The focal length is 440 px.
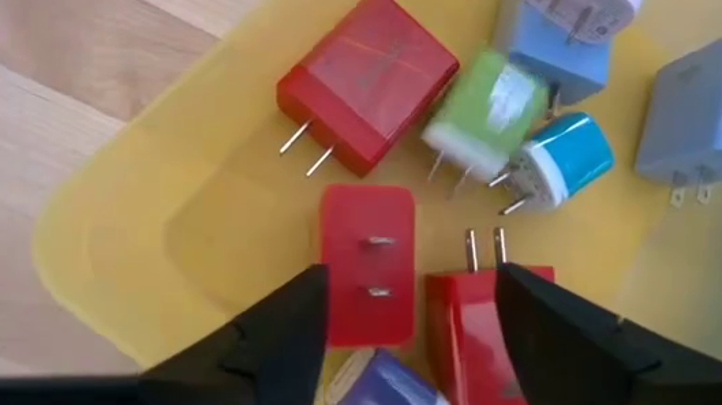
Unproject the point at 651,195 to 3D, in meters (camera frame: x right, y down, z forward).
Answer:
(0.143, -0.003, 0.211)

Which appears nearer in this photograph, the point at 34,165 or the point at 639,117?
the point at 34,165

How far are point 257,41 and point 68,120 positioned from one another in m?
0.077

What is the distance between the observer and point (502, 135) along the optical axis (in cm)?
16.3

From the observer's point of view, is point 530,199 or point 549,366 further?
point 530,199

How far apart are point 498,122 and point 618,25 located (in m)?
0.059

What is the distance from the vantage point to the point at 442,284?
6.23 inches

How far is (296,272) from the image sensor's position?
17.7 cm

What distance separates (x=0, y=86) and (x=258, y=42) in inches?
3.73

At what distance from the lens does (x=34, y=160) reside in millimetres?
166

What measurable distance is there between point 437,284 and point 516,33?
0.341ft

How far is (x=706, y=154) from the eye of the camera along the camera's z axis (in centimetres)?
17.5

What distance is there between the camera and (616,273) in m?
0.203

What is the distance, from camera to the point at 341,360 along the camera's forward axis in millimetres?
168

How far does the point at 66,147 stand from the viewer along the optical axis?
0.553 feet

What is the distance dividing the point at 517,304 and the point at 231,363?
59 mm

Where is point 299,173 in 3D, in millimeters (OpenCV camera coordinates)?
(-25, -12, 182)

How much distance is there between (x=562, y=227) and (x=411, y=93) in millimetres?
98

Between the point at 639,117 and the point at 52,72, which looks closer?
the point at 52,72

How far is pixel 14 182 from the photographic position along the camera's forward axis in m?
0.164

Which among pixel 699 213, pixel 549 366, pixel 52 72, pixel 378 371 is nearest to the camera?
pixel 549 366

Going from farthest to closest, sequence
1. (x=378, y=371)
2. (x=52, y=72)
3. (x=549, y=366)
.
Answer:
(x=52, y=72) → (x=378, y=371) → (x=549, y=366)

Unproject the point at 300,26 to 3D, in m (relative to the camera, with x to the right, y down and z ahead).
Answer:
(-0.025, -0.074, 0.189)
